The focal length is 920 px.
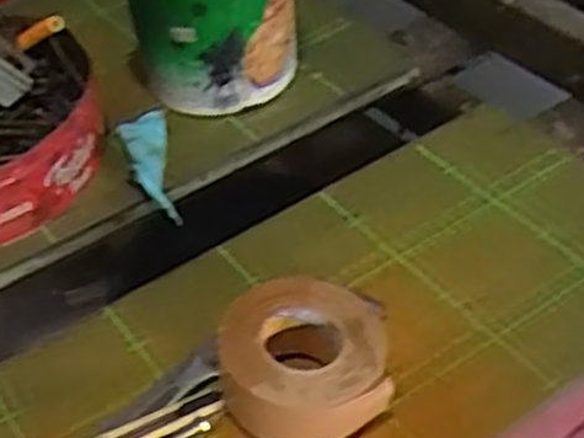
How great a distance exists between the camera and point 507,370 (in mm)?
629

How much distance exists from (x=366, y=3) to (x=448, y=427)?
51.4 cm

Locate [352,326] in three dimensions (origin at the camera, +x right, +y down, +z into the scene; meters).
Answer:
(0.039, 0.070, 0.599)

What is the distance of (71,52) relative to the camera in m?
0.83

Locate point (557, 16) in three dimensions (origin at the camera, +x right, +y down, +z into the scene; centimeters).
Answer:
(23.9, -18.3, 85.3)

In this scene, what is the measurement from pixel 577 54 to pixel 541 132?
0.08 m

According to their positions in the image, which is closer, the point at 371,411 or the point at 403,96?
the point at 371,411

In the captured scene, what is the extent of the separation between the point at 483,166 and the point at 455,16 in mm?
197

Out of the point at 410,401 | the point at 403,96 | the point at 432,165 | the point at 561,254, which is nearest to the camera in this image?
the point at 410,401

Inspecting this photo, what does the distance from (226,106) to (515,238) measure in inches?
11.29

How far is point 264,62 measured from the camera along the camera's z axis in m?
0.82

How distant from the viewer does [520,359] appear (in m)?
0.64

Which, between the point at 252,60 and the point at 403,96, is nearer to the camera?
the point at 252,60

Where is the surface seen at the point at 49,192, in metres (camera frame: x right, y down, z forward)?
(-0.193, -0.021, 0.723)

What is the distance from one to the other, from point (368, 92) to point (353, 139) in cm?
14.1

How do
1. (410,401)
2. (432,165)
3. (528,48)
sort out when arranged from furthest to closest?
(528,48), (432,165), (410,401)

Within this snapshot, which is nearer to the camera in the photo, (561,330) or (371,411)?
(371,411)

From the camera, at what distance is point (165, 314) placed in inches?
26.30

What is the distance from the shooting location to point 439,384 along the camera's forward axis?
0.63 m

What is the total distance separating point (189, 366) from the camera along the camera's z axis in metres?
0.63

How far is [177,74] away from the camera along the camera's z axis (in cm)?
81.6

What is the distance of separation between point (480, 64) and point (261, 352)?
50.9 cm

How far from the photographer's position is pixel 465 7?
0.90 m
